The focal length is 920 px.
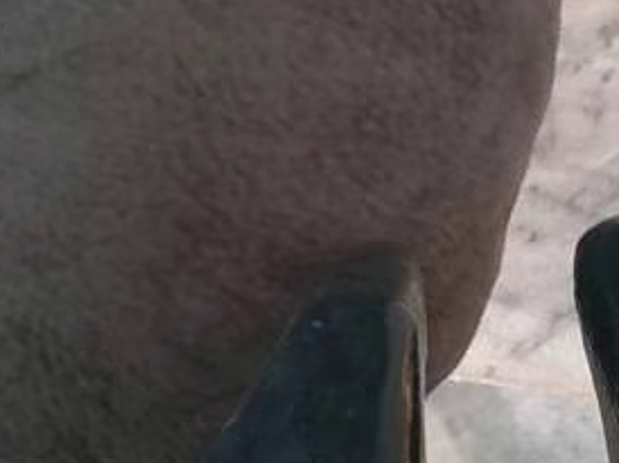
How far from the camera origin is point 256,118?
0.097 metres

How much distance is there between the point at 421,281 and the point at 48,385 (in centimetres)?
4.0

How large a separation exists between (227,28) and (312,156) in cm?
1.6

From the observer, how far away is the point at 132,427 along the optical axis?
0.097 meters

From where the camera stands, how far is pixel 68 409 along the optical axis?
3.77 inches

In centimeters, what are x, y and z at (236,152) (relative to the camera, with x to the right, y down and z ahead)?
(-0.8, -0.8, 9.6)

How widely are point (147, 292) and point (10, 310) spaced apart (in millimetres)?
14

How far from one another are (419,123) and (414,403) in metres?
0.045

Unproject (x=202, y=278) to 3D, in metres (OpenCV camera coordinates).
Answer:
(-0.011, 0.005, 0.096)

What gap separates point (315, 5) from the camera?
9.8 cm

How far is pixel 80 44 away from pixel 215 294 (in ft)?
0.094

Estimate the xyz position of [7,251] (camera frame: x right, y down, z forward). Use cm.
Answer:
(-3.0, 0.2, 9.2)

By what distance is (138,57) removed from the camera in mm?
93

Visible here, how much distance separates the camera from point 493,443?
68.8cm

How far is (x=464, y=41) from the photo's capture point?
105 millimetres

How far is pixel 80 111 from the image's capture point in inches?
3.62

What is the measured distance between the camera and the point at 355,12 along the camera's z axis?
10.0 centimetres

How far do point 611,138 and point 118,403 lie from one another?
607mm
